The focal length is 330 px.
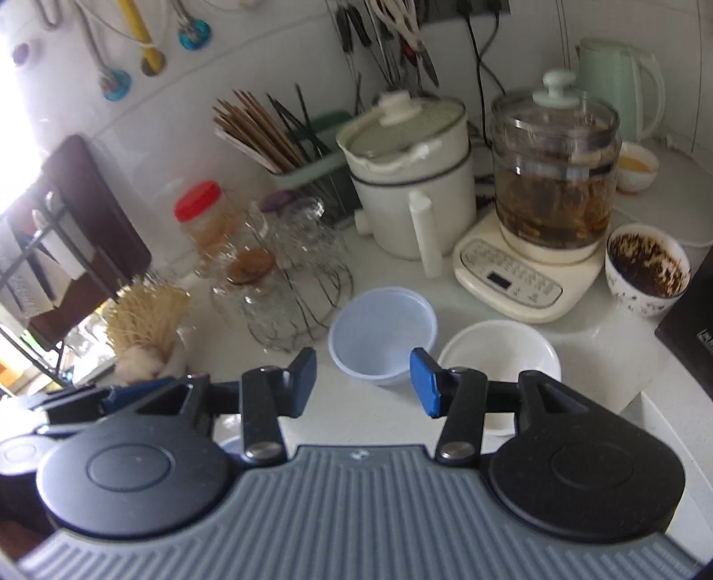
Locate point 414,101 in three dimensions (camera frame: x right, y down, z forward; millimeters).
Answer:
(69, -227, 390)

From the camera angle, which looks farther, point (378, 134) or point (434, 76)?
point (434, 76)

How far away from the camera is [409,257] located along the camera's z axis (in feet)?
1.56

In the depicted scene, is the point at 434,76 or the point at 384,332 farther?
the point at 434,76

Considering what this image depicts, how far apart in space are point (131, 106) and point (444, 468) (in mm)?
629

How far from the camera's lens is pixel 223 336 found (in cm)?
48.5

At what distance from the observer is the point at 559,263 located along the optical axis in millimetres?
343

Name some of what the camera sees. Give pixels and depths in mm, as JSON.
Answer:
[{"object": "dark wooden board", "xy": [89, 210], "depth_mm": 421}]

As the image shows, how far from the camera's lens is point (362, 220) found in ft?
1.65

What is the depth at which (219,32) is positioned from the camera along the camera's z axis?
39.7 centimetres

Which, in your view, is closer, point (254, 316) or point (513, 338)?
point (513, 338)

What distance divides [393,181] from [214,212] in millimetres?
303

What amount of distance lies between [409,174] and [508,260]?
0.16 metres

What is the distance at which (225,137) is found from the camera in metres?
0.43

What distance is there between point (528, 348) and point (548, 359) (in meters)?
0.03

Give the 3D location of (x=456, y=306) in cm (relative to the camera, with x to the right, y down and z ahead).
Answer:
(11.8, 4.0, 40.0)

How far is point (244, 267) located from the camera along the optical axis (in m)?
0.35

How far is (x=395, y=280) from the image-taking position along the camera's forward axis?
1.517ft
